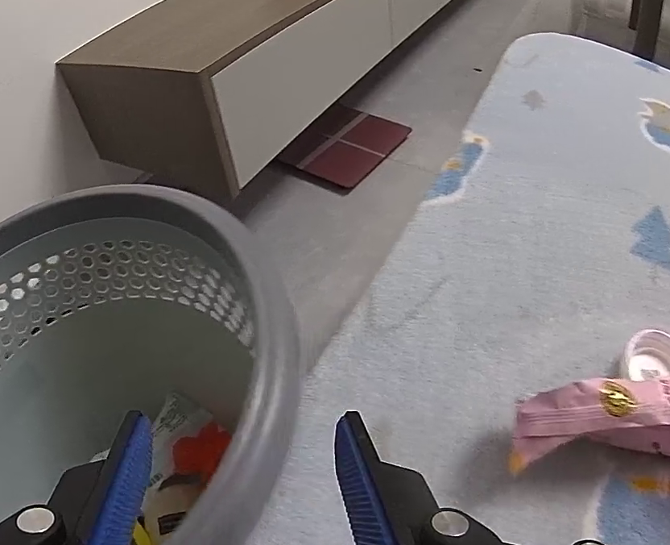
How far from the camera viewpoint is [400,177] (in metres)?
0.981

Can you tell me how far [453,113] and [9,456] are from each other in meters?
1.132

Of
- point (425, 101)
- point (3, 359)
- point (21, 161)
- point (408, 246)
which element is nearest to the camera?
point (408, 246)

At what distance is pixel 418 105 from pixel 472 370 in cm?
106.9

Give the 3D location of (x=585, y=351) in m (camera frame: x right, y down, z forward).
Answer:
(0.119, 0.033, 0.209)

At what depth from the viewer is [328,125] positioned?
3.612 feet

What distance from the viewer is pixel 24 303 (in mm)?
298

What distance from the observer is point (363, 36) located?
857mm

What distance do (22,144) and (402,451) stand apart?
0.742 metres

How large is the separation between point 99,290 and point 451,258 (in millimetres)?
235

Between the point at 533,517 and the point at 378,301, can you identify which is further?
the point at 378,301

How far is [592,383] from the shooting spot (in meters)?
0.156

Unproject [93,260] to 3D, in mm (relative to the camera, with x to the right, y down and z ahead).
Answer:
(-159, -10, 301)

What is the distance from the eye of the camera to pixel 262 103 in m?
0.661

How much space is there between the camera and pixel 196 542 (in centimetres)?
14.0

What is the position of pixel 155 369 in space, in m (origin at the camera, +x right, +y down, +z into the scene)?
(-0.144, 0.078, 0.375)

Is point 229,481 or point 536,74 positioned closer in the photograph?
point 229,481

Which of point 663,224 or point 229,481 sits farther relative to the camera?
point 663,224

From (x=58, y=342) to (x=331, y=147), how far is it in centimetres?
80.5

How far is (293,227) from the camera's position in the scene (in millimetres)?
902

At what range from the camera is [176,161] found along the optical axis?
0.684m

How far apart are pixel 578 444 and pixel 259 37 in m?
0.607

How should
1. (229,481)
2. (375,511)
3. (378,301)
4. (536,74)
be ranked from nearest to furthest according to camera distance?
(375,511) → (229,481) → (378,301) → (536,74)
